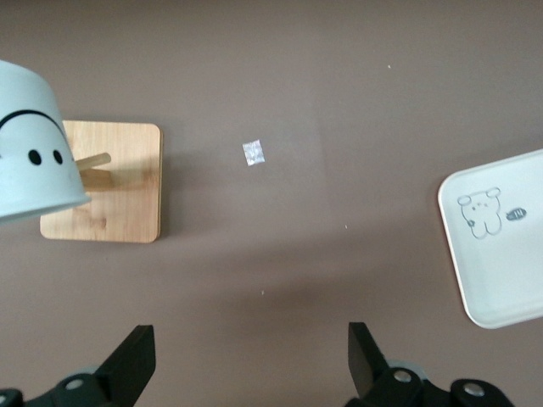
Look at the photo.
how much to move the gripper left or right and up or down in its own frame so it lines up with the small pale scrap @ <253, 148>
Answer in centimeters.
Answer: left 1.9 cm, then up 11.6 cm
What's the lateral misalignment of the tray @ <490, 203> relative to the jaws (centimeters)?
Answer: right 30.6 cm
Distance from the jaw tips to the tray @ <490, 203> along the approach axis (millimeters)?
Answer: around 288 mm
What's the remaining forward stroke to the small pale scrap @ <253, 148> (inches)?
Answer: around 11.6 in
